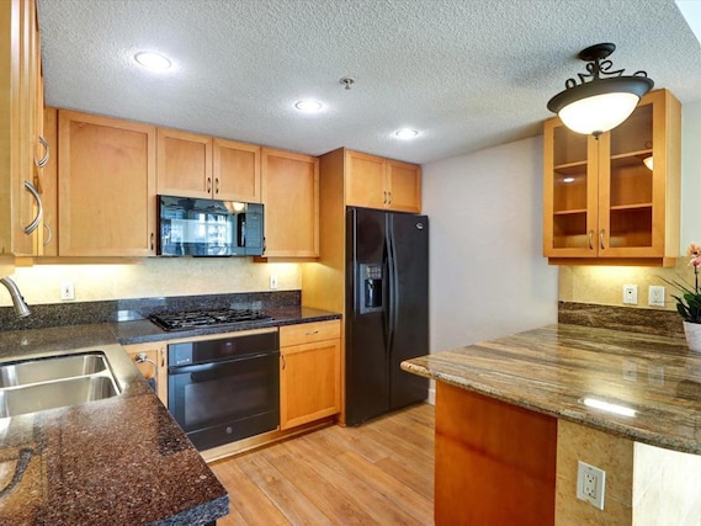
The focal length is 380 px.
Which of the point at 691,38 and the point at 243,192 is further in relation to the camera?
the point at 243,192

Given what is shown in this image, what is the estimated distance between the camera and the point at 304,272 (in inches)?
135

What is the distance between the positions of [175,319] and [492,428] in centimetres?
198

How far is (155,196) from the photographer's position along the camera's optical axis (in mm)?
2451

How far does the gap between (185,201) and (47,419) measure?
5.59ft

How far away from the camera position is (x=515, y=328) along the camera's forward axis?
2891 millimetres

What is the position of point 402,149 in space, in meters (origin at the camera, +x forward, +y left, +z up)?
(3.06, -0.41, 0.90)

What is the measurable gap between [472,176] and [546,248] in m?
1.01

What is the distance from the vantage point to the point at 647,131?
207 centimetres

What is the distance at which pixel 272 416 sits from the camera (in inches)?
105

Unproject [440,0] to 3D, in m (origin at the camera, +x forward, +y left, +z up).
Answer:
(1.28, -0.30, 0.87)

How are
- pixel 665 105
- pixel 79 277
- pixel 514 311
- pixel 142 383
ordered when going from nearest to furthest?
pixel 142 383, pixel 665 105, pixel 79 277, pixel 514 311

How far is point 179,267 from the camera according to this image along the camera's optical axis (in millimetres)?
2835

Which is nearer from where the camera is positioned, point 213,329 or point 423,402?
point 213,329

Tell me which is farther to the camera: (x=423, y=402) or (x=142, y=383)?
(x=423, y=402)

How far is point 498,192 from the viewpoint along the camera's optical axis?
2993mm

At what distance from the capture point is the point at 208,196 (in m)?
2.66

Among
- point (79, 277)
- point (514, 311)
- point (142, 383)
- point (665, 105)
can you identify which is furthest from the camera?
point (514, 311)

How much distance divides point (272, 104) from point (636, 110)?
1.94 meters

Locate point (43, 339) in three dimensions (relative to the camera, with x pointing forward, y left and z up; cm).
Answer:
(201, 166, -41)

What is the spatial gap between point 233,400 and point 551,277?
230 cm

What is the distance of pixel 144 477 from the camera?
0.79 metres

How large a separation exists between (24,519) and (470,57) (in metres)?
1.97
